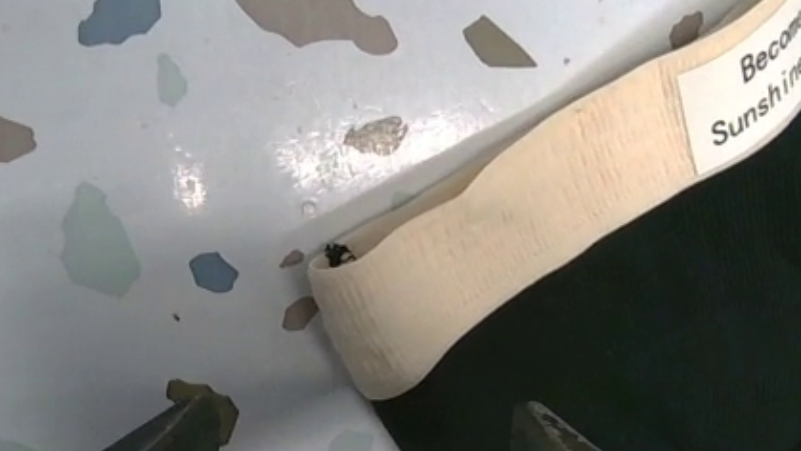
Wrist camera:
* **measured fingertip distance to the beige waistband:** 5.5 cm
